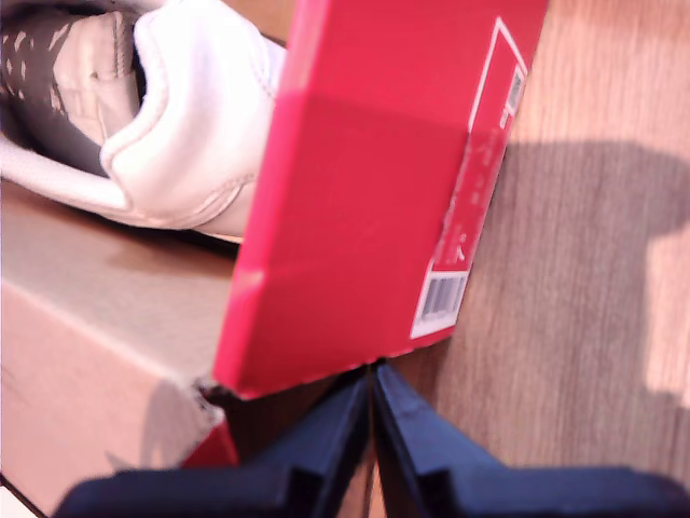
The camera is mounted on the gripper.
Find the depth of the shoebox located at (356, 206).
=> About 0.092 metres
Depth to the point at (58, 228), please.
=> About 0.159 metres
How far is it from the point at (160, 231) over to the shoebox located at (356, 206)?
=> About 0.118 metres
